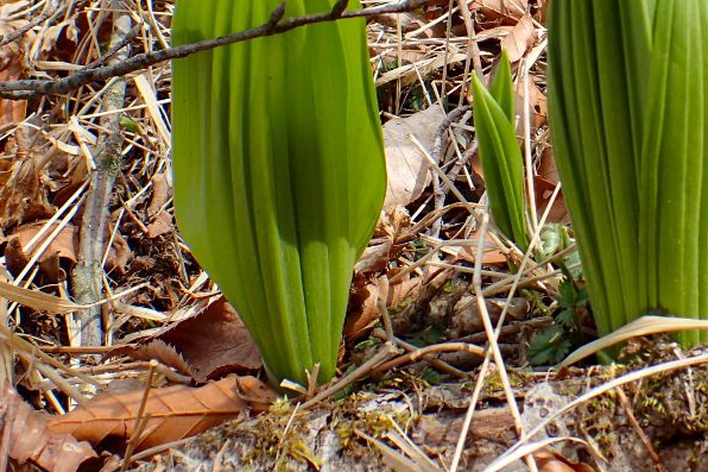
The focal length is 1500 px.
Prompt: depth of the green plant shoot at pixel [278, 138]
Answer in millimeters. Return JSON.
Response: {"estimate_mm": 502}

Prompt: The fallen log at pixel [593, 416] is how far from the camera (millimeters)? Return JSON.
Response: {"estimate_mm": 513}

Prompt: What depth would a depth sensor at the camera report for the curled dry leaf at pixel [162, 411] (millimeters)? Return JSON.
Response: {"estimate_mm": 542}

